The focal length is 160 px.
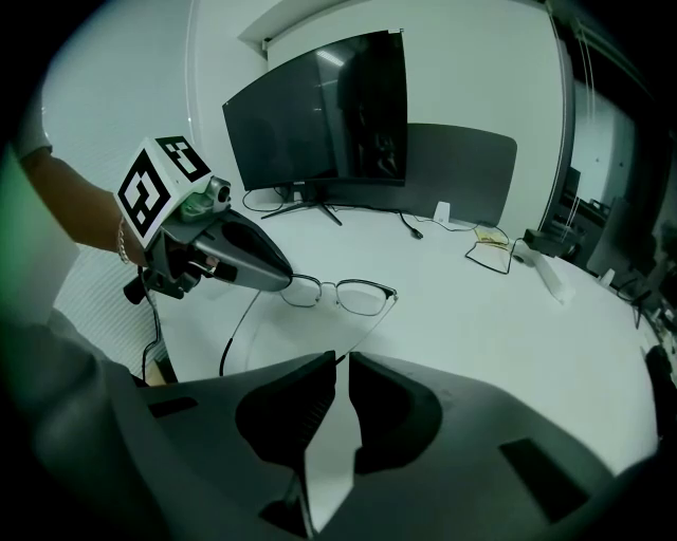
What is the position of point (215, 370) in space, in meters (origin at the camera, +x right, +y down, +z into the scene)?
(-0.146, 0.114, 0.142)

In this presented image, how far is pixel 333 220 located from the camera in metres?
0.464

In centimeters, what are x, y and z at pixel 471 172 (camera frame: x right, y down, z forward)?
(32.8, -25.3, 29.9)

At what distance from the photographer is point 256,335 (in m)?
0.181

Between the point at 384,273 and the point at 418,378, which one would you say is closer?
the point at 418,378

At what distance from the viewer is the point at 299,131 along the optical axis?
353mm

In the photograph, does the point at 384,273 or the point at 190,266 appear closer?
the point at 190,266

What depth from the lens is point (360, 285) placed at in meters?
0.237

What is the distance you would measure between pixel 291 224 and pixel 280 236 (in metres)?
0.080

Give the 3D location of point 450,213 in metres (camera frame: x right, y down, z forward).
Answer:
(0.311, -0.168, 0.391)

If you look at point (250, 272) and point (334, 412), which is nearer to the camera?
point (334, 412)

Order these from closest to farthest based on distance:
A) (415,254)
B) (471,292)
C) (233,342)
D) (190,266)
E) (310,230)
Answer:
(190,266) < (233,342) < (471,292) < (415,254) < (310,230)

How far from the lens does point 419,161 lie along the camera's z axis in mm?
349

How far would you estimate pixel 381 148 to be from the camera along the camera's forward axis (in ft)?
1.021

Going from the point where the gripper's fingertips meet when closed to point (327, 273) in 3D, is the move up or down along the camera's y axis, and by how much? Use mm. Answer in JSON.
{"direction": "up", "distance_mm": 53}

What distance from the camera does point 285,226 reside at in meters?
0.464

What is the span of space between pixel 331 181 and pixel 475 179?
1.263 ft

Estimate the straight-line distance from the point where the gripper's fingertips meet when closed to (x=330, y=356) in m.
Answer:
0.006

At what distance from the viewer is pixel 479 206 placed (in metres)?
0.333

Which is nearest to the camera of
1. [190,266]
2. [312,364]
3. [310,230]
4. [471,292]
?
[312,364]

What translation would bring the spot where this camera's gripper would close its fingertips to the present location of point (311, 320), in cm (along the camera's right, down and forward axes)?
(-3.0, 0.7, 8.9)

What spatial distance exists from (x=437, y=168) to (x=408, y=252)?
26.2cm

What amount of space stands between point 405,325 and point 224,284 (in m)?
0.311

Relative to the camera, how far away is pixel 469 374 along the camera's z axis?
0.389 feet

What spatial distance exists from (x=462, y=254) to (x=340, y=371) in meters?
0.319

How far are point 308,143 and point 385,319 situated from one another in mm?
474

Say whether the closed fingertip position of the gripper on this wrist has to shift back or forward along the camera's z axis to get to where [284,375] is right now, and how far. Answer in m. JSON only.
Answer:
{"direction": "back", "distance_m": 0.036}
